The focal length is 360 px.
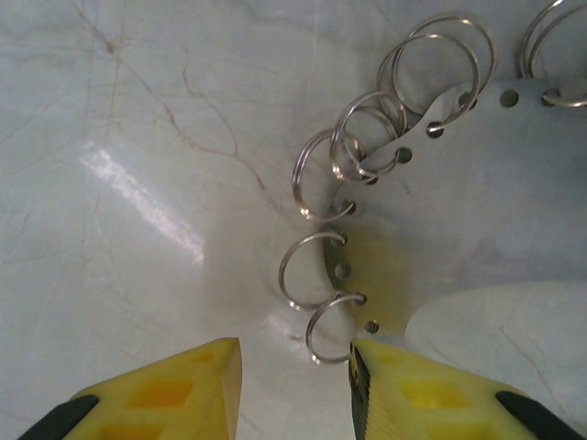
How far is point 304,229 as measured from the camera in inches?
3.96

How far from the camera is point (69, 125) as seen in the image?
94 mm

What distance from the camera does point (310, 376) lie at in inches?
4.48

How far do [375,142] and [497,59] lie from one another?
0.115ft

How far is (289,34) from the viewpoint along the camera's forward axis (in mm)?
87

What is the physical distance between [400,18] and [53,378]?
0.483 ft

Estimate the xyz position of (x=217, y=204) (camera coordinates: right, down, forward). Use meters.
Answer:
(-0.020, -0.005, 0.099)

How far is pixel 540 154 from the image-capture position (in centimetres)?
9.3

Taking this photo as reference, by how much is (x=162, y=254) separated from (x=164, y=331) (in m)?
0.025

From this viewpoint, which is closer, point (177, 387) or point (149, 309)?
point (177, 387)

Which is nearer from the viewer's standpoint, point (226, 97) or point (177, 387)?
point (177, 387)

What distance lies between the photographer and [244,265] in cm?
10.4

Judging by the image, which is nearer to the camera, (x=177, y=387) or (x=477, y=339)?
(x=177, y=387)

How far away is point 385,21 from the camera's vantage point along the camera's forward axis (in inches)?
3.38

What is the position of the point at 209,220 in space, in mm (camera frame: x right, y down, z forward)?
(-22, 0, 101)

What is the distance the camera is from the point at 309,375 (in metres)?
0.114
